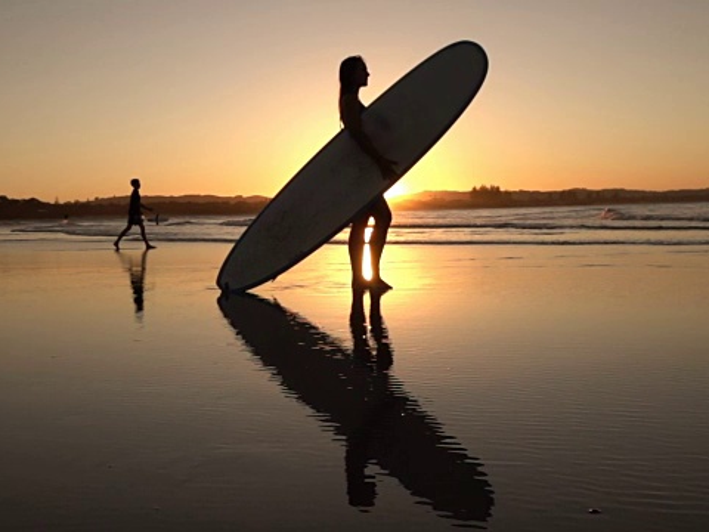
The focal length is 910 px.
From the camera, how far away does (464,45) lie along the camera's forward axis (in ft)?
26.8

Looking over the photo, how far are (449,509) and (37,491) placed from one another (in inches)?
41.9

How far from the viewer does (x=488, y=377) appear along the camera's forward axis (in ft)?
12.7

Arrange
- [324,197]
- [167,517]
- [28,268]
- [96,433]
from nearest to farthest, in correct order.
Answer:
[167,517] → [96,433] → [324,197] → [28,268]

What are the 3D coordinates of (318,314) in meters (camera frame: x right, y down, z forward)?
(-0.26, 0.35, 6.55)

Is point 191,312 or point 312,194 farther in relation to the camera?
point 312,194

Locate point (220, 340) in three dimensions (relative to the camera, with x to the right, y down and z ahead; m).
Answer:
(-0.76, 0.42, 5.15)

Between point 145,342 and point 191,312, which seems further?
point 191,312

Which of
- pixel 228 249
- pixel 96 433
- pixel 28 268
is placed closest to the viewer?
pixel 96 433

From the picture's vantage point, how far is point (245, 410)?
10.9 ft

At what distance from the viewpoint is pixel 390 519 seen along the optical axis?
2.13m

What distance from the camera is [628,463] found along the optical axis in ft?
8.37

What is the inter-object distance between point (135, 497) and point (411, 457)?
82cm

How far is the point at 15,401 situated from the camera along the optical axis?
3.51 meters

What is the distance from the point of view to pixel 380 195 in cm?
767

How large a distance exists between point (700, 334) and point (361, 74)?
3.93 metres

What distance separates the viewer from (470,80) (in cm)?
799

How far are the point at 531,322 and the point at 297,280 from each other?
14.3 ft

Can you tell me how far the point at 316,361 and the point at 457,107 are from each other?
4.00 metres

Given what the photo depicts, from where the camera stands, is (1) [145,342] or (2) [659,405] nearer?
(2) [659,405]

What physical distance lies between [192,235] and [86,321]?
17.7 meters

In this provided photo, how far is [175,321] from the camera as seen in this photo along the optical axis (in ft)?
19.7

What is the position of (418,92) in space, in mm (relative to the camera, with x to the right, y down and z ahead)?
(572, -1547, 8087)
